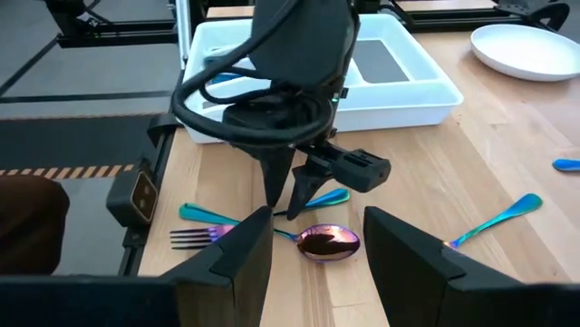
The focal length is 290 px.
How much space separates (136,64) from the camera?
7.237 feet

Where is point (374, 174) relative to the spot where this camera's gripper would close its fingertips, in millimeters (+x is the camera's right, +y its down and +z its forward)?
(57, -10, 129)

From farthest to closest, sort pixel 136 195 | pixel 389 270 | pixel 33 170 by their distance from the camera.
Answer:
pixel 33 170 → pixel 136 195 → pixel 389 270

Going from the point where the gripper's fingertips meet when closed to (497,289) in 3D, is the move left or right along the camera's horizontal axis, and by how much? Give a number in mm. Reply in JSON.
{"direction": "right", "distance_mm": 23}

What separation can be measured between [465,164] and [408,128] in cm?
9.0

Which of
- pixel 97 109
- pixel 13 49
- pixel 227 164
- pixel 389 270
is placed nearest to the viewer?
pixel 389 270

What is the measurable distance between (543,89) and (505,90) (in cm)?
6.6

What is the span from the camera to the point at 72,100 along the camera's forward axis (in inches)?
74.81

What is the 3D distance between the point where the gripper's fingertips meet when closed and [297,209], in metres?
0.197

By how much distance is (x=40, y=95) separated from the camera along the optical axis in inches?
76.08

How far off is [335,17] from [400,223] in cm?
13.2

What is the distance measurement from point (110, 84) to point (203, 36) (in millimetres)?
1873

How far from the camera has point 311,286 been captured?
27.8 cm

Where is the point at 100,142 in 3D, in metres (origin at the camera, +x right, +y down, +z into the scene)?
(-1.044, -0.124, 1.588)

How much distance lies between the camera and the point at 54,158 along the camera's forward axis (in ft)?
4.951

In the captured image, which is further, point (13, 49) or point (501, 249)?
point (13, 49)

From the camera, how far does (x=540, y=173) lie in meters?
0.369

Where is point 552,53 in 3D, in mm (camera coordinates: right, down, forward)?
(485, -207, 539)

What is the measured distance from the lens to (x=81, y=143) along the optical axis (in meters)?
1.584

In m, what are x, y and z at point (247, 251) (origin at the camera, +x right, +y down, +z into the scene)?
(-0.010, 0.020, 0.068)

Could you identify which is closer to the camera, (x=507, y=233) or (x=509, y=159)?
(x=507, y=233)

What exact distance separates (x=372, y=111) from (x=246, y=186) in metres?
0.194

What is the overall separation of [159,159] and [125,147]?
1.372 m

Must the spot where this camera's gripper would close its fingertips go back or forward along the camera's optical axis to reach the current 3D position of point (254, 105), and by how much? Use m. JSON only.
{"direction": "forward", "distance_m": 0.128}

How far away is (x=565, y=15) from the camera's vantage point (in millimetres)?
638

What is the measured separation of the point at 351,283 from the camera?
0.279m

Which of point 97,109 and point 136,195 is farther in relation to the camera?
point 97,109
